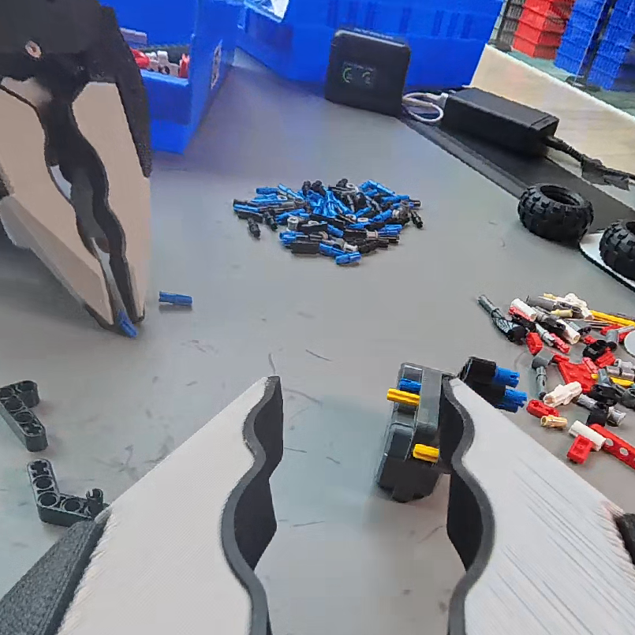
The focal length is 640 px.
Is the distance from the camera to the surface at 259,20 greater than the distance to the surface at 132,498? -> yes
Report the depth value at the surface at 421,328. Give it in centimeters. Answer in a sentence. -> The camera depth at the surface at 421,328 is 35.3 cm.
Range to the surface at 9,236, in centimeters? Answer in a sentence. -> The distance from the camera to the surface at 9,236 is 33.1 cm.
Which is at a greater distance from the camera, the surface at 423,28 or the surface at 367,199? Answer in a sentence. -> Of the surface at 423,28 and the surface at 367,199, the more remote from the camera is the surface at 423,28.
